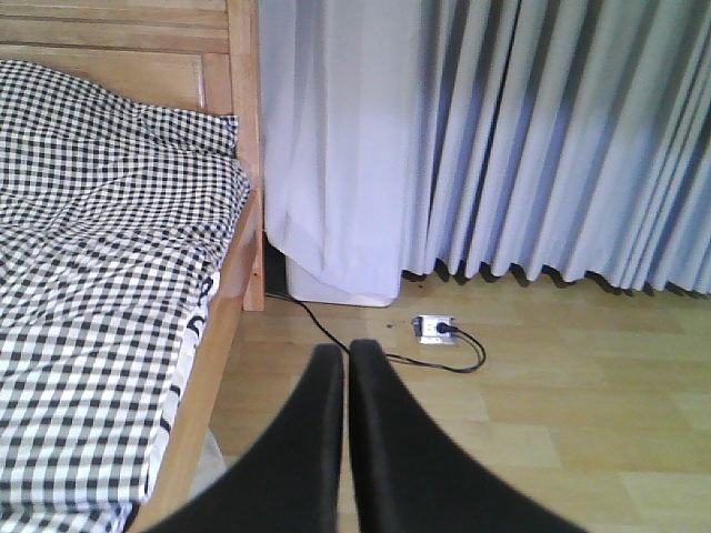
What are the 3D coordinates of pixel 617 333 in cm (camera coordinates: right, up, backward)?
(82.7, -27.4, -168.4)

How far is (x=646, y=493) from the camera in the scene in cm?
120.1

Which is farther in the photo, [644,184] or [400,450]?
[644,184]

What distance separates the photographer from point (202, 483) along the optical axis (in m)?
1.141

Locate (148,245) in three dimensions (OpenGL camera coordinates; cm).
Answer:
(-30.6, -0.4, -86.6)

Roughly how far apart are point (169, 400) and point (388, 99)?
1.001 meters

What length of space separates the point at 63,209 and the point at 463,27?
3.489ft

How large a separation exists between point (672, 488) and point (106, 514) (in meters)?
1.186

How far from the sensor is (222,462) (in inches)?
47.09

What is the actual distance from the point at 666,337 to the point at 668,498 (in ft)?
2.055

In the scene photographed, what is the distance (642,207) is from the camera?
1.694 m

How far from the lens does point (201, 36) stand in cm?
127.7

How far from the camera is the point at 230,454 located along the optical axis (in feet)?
3.997

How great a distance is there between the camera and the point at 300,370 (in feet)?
4.808

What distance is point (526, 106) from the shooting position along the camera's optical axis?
5.237 feet

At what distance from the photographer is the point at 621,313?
5.825ft

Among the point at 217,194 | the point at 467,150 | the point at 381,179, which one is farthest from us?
the point at 467,150

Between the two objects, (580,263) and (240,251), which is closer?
(240,251)

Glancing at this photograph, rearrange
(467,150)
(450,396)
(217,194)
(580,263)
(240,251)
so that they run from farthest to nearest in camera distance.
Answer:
1. (580,263)
2. (467,150)
3. (450,396)
4. (240,251)
5. (217,194)

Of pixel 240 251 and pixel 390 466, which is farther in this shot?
pixel 240 251

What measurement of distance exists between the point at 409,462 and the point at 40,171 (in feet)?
3.988

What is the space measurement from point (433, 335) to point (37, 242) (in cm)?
108.0

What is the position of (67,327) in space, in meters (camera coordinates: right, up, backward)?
(-0.335, -0.101, -0.672)
